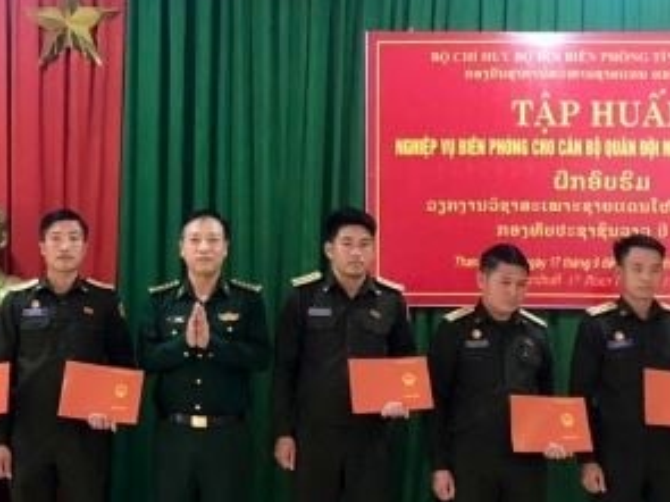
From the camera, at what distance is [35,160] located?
5.27 metres

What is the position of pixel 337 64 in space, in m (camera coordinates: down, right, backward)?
(-0.86, 0.01, -5.56)

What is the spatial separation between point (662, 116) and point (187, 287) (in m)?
2.49

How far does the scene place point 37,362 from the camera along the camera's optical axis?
13.5 ft

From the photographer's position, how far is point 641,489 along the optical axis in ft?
14.1

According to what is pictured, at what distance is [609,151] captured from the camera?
551cm

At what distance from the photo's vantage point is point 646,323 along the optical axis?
4.36 meters

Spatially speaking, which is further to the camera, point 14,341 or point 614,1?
point 614,1

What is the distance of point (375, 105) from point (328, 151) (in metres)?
0.30

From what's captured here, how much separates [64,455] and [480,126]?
2472 millimetres

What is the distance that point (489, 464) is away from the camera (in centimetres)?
417

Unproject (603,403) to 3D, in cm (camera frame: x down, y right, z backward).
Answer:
(53, 93, -432)

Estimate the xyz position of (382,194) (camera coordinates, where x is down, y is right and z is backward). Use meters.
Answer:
(-0.26, 0.21, -5.45)

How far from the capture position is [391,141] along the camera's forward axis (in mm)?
5465

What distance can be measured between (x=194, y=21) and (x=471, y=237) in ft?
5.30

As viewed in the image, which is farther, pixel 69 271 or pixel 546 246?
pixel 546 246

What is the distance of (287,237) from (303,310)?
126cm

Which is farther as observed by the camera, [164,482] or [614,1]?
[614,1]

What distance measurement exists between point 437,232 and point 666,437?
59.9 inches

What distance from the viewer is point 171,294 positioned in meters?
4.26

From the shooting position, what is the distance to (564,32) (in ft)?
18.4
